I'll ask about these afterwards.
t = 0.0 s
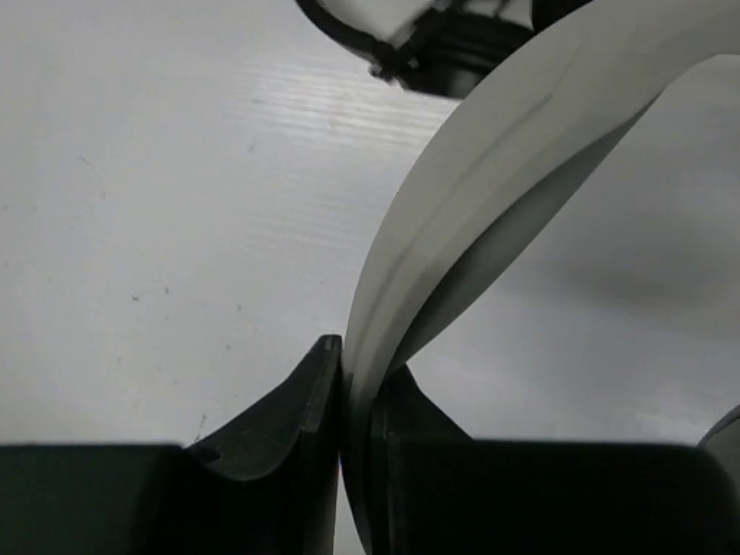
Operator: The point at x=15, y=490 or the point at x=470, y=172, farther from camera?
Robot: the point at x=470, y=172
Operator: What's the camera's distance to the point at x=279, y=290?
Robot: 14 in
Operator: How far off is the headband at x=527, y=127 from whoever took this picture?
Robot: 4 in
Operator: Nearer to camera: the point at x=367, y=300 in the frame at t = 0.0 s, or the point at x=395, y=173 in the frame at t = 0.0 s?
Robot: the point at x=367, y=300 in the frame at t = 0.0 s
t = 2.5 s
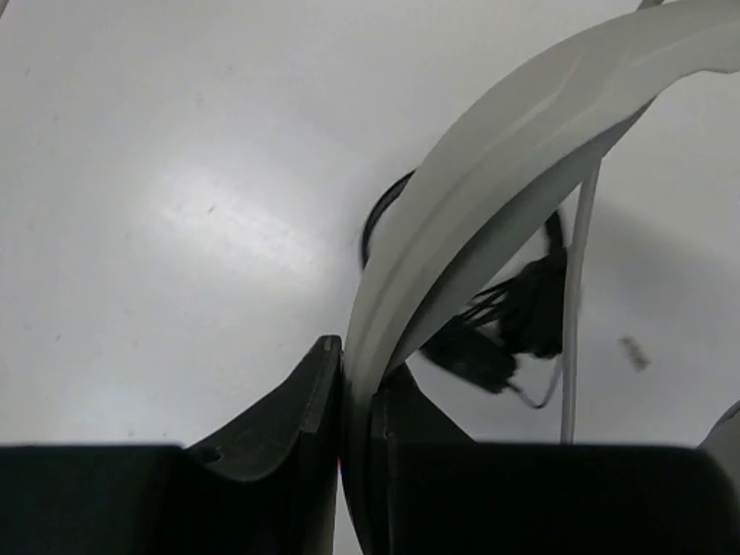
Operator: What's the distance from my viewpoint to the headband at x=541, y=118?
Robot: 4 in
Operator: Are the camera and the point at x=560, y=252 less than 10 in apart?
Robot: no
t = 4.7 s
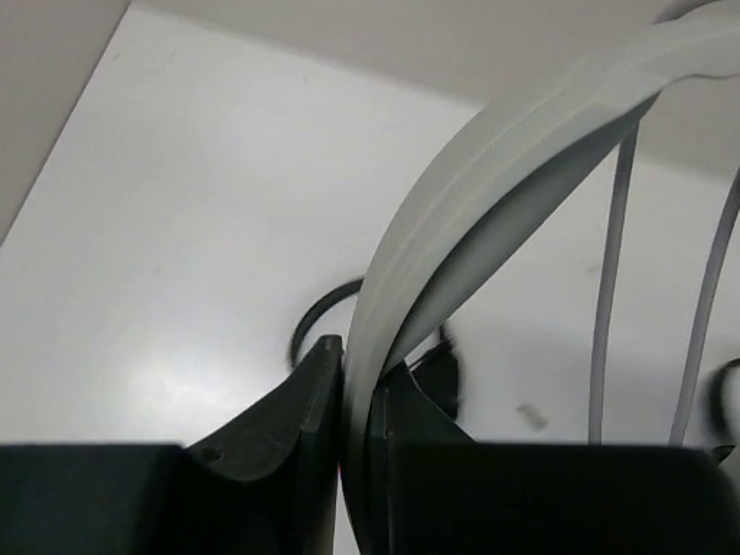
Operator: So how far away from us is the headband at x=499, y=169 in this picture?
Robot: 4 in
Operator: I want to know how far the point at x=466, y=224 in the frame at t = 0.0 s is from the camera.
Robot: 4 in
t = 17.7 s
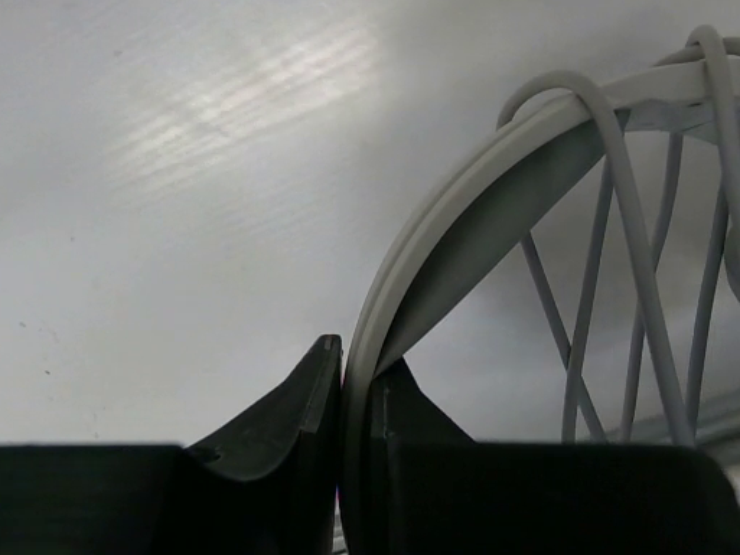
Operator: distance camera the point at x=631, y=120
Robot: 5 in
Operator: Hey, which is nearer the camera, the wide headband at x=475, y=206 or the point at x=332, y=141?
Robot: the wide headband at x=475, y=206
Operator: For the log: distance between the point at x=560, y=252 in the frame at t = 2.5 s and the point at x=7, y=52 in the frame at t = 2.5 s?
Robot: 17 in
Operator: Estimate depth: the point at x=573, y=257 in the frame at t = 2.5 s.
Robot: 17 in
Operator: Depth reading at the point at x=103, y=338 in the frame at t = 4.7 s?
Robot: 21 in
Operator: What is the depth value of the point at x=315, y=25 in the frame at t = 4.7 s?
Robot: 23 in
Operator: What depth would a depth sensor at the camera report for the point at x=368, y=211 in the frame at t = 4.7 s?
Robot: 23 in
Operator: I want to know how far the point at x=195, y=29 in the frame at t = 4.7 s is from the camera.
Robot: 25 in
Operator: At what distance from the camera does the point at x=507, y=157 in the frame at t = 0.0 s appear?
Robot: 4 in
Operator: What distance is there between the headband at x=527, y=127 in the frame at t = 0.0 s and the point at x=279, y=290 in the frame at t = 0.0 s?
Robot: 11 in
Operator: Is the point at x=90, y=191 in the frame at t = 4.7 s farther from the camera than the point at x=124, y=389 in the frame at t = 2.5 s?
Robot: yes
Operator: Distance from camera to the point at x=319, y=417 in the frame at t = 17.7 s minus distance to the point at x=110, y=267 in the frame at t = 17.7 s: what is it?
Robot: -7 in
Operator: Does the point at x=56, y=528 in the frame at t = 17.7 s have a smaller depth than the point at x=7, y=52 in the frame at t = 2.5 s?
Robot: yes
